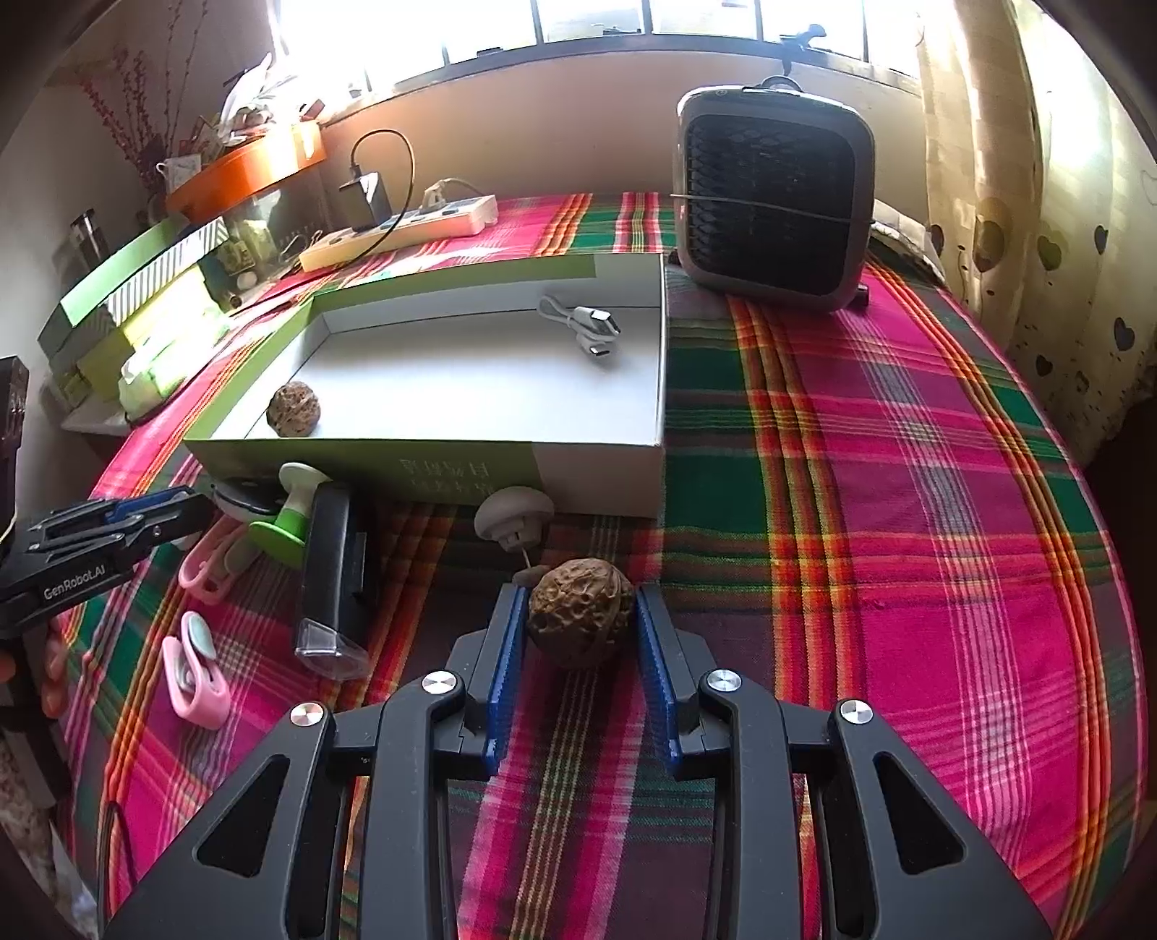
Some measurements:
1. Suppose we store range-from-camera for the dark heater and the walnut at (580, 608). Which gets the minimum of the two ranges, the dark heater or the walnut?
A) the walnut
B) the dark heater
A) the walnut
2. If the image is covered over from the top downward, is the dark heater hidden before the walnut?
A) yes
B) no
A) yes
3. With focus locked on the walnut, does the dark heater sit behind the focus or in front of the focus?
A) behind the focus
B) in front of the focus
A) behind the focus
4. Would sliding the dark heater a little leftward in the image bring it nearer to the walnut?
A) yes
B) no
A) yes
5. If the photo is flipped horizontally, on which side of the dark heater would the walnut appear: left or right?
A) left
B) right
B) right
